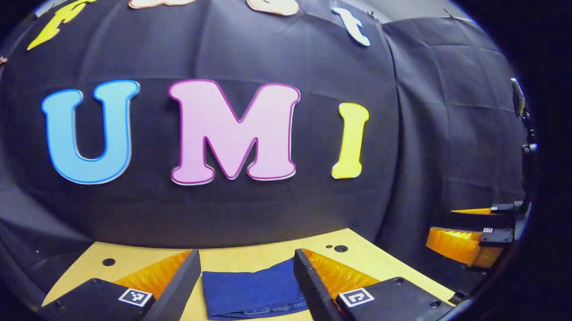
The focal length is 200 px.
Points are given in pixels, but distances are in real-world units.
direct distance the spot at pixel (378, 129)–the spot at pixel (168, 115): 80 cm
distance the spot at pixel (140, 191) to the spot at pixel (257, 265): 47 cm
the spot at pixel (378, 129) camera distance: 79 cm
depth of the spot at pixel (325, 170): 67 cm
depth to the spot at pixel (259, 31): 45 cm
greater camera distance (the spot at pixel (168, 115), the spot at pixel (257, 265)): The spot at pixel (257, 265)
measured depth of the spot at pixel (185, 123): 41 cm
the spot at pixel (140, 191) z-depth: 40 cm
